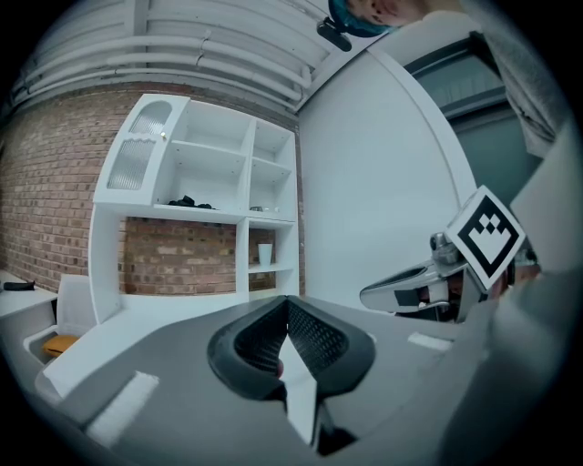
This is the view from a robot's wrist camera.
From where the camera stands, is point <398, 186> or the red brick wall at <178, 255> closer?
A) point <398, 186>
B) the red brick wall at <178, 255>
A) point <398, 186>
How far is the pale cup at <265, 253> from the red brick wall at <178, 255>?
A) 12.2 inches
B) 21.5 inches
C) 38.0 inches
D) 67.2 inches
B) 21.5 inches
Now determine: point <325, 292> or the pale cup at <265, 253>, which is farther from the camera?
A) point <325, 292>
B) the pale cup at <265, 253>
A) point <325, 292>
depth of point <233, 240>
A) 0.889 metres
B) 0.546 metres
A) 0.889 metres
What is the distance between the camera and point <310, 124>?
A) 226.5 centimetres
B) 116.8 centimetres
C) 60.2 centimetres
B) 116.8 centimetres
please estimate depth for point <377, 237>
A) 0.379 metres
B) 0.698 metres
B) 0.698 metres
